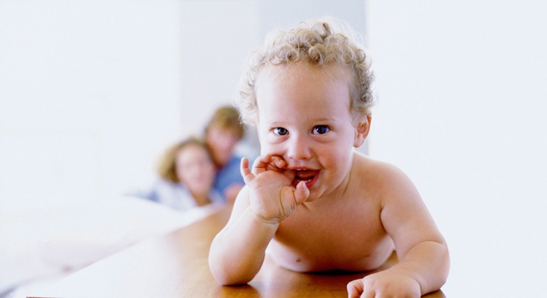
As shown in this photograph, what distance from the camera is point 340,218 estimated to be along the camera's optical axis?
2.66ft

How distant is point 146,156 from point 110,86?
550 mm

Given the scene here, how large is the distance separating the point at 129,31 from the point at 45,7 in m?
0.67

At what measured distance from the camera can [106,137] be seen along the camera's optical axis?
11.4 ft

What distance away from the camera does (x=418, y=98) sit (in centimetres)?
162

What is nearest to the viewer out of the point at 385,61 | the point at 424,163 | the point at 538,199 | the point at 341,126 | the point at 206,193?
the point at 341,126

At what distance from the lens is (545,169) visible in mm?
843

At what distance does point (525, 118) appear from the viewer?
0.93 m

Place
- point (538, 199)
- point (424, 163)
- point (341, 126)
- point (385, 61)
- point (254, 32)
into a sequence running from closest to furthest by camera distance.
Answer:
point (341, 126) → point (538, 199) → point (424, 163) → point (385, 61) → point (254, 32)

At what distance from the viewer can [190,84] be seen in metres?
3.66

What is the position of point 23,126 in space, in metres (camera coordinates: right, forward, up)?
(-1.37, 2.74, 0.12)

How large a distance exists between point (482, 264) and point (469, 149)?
0.29m

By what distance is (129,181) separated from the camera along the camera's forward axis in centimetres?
351

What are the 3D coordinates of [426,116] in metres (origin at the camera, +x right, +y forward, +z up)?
(0.47, 1.53, 0.10)

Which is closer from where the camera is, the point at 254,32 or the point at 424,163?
the point at 424,163

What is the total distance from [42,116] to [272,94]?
2.59m

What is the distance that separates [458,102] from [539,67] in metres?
0.41

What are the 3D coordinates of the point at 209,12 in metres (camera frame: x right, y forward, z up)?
(-0.47, 3.71, 1.01)

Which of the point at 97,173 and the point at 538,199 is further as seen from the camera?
the point at 97,173

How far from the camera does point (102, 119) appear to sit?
346 centimetres

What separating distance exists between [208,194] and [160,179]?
319mm

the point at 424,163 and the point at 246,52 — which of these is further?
the point at 246,52

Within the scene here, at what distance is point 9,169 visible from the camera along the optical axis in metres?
2.50
